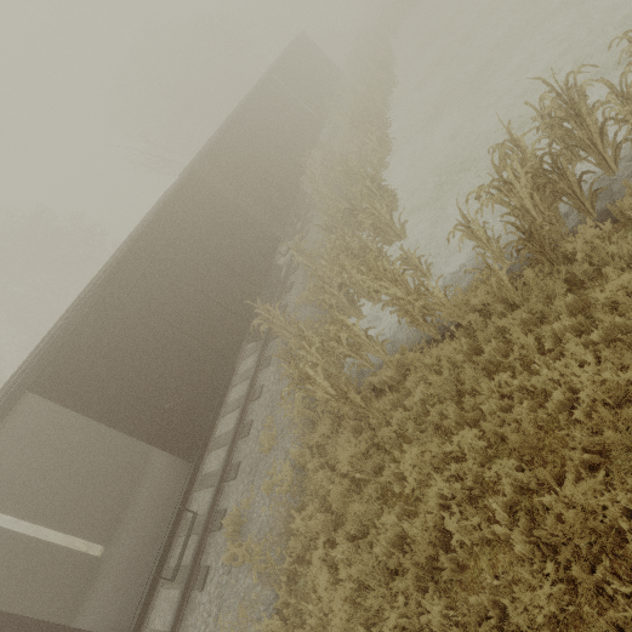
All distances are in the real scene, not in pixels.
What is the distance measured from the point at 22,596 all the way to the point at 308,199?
1528 centimetres

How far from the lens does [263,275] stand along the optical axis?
39.7ft

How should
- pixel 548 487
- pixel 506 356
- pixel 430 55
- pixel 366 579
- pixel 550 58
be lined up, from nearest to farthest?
1. pixel 548 487
2. pixel 366 579
3. pixel 506 356
4. pixel 550 58
5. pixel 430 55

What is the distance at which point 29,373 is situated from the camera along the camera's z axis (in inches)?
272

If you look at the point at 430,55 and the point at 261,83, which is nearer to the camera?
the point at 261,83

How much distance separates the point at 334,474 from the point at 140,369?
456cm

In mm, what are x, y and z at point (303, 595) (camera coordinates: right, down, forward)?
(-205, 4544, 6736)

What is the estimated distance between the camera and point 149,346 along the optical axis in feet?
28.6

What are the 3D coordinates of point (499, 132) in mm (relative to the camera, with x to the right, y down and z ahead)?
(5101, -5143, 10486)

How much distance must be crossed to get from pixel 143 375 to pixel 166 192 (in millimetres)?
6559

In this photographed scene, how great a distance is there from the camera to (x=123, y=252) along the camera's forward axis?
9.18m

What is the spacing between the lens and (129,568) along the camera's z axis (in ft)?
26.0

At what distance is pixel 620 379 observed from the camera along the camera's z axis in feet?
15.0

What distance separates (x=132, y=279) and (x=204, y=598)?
22.0 feet

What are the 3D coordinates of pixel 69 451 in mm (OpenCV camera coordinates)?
(-6094, 3307, 9853)

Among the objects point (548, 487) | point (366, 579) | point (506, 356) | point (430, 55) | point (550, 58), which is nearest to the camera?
point (548, 487)

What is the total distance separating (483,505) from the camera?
525 centimetres

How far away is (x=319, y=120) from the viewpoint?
19.9m

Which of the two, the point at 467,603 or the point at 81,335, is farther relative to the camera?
the point at 81,335

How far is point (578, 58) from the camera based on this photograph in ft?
31.2

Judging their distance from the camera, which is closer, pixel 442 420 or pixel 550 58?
pixel 442 420

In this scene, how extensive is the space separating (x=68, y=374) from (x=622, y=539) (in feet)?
27.9
